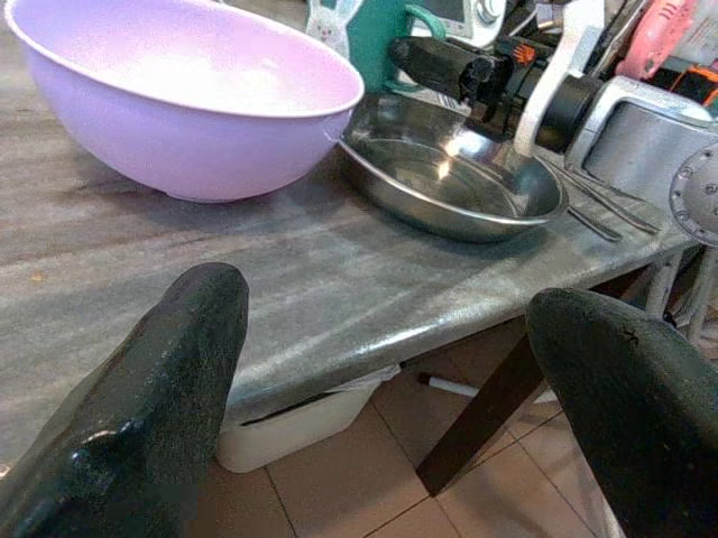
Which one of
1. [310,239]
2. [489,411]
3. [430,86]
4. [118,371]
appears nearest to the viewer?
[118,371]

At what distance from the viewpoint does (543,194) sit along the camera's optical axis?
0.954ft

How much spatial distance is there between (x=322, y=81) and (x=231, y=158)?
98mm

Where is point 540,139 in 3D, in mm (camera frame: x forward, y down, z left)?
(275, -77, -106)

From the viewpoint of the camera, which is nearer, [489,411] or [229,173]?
[229,173]

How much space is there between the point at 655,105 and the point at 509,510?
36.38 inches

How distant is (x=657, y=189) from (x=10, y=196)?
307 millimetres

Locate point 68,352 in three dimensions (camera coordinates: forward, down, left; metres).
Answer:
(0.139, 0.026, 0.091)

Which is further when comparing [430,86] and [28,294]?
[430,86]

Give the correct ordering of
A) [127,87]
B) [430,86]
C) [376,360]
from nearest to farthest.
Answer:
1. [127,87]
2. [376,360]
3. [430,86]

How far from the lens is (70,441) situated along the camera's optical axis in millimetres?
53

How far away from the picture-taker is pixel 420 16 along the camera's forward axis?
30.3 centimetres

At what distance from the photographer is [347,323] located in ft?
0.606

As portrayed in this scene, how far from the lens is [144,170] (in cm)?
17.9

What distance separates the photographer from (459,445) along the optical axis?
808mm

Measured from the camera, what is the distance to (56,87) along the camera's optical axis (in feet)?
0.521

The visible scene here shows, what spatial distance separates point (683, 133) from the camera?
224 millimetres

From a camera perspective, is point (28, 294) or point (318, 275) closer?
point (28, 294)

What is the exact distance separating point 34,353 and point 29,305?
0.021 metres

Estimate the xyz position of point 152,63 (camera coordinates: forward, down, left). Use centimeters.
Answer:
(23.6, -10.7, 11.1)

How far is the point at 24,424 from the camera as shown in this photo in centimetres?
12.0

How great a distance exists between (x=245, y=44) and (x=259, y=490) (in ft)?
2.558
